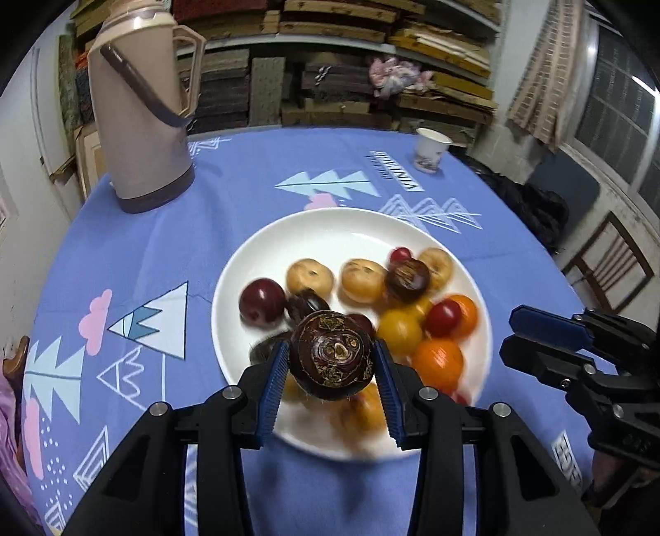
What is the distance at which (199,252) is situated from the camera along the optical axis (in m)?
0.277

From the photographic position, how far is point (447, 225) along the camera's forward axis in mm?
364

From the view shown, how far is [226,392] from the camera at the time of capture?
7.5 centimetres

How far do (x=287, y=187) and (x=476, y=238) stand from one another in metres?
0.312

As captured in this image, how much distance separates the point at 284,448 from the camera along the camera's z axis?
0.535ft

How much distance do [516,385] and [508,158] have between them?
1.665 metres

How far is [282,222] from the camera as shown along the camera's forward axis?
265 millimetres

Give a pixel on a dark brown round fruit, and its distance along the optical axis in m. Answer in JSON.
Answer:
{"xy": [332, 365], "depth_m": 0.104}

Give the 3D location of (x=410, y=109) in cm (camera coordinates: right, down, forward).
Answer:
(43.4, -94.7, 111.8)

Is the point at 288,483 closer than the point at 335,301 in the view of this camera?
Yes

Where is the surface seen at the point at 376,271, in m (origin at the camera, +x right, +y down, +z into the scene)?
(0.042, -0.009, 0.233)

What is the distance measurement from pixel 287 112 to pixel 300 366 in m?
1.377

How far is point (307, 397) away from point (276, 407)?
104 millimetres

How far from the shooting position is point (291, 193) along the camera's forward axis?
36.9cm

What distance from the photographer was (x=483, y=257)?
1.074 ft

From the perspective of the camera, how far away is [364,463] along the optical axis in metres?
0.160

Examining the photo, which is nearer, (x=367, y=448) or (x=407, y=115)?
(x=367, y=448)

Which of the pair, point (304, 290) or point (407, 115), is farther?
point (407, 115)
